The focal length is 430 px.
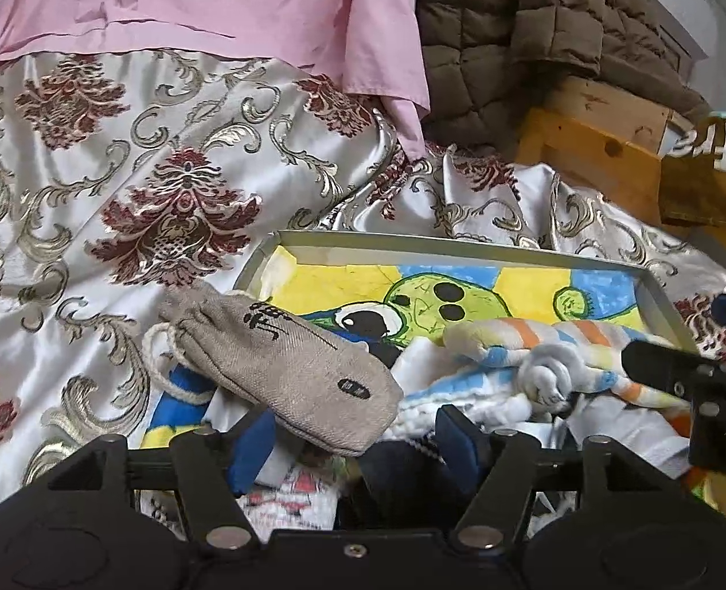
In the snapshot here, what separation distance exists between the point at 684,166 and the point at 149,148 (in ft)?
1.997

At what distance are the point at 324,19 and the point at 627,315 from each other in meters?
0.731

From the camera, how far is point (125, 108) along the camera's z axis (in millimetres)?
422

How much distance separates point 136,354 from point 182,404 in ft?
0.262

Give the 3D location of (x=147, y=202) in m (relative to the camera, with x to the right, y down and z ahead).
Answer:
(-0.193, -0.084, 0.346)

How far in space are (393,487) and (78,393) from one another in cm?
19.5

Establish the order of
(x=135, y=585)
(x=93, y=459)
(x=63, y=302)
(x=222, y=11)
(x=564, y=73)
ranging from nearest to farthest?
(x=135, y=585) → (x=93, y=459) → (x=63, y=302) → (x=564, y=73) → (x=222, y=11)

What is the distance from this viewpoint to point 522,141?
2.053 ft

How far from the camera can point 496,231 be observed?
0.418 metres

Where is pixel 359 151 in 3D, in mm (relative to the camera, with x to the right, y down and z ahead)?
(-4, -181, 524)

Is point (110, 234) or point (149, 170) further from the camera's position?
point (149, 170)

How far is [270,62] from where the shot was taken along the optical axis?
0.537m

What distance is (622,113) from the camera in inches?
19.21

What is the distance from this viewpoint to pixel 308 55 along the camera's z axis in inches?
28.76

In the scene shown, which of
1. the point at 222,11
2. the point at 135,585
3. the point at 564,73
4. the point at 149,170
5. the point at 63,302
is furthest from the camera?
the point at 222,11

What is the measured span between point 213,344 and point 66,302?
207mm

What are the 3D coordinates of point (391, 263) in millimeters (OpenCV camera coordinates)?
(25, -27, 373)

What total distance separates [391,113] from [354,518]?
0.577 meters

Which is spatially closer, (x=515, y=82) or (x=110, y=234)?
(x=110, y=234)

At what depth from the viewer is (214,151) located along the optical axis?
0.421 meters

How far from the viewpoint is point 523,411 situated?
17.6 centimetres

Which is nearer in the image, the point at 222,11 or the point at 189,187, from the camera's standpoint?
the point at 189,187

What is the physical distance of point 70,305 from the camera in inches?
11.72
